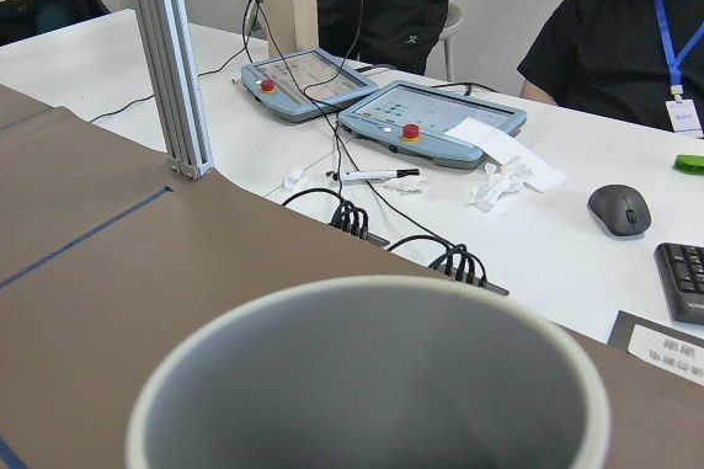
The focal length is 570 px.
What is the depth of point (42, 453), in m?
0.461
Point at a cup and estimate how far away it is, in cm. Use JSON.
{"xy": [372, 406], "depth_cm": 14.2}
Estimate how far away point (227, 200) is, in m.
0.740
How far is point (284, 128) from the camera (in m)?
1.126
